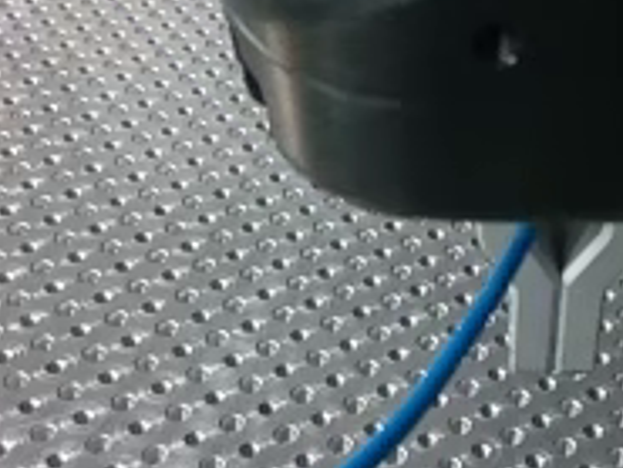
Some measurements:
How much extra distance from the camera does the surface at (186, 166) have compared with the surface at (321, 314)?
Approx. 8.0 centimeters

how far away is the surface at (31, 72) from the camera in this shot
Approx. 56.1 centimeters

Compare the surface at (85, 38) with the surface at (82, 254): which one is closer to the camera?
The surface at (82, 254)

quick q: the surface at (11, 207) under 30 centimeters from the cam?
Nope

Depth of the surface at (109, 264) from the viewer?
Approx. 44.3 centimeters

